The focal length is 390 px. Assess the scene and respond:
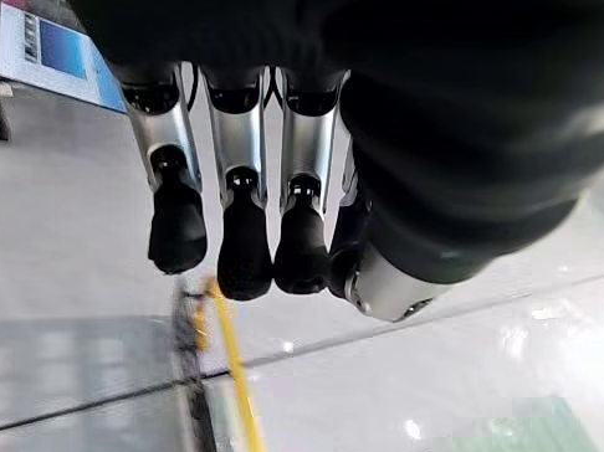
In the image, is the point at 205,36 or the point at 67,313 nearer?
the point at 205,36

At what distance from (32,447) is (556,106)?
58.4cm

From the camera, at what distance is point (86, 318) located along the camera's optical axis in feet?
1.807

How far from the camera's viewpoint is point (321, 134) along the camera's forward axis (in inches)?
5.16

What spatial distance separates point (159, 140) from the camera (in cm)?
12.8

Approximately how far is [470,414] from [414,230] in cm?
68.3

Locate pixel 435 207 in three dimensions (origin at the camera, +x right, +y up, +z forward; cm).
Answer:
(2.4, 0.3, 7.2)

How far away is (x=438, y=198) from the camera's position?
70 millimetres

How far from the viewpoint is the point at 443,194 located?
68 millimetres

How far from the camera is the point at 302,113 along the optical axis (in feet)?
0.414

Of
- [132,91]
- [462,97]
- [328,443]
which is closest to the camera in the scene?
[462,97]

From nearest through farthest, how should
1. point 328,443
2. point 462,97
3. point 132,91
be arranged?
point 462,97 < point 132,91 < point 328,443

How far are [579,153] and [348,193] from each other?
0.080 meters

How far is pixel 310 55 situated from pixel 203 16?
18 millimetres

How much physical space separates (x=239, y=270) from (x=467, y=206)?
0.079 meters

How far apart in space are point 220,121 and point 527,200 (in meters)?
0.097

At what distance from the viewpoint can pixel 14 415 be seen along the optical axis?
1.472ft

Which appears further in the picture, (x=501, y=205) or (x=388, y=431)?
(x=388, y=431)

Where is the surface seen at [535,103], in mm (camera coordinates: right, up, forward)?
(29, 15, 51)

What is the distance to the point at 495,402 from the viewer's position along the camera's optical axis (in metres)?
0.654

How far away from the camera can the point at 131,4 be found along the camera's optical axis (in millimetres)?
67

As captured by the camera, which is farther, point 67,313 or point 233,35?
point 67,313

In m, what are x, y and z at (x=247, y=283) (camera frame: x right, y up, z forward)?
(-0.018, -0.019, 0.126)
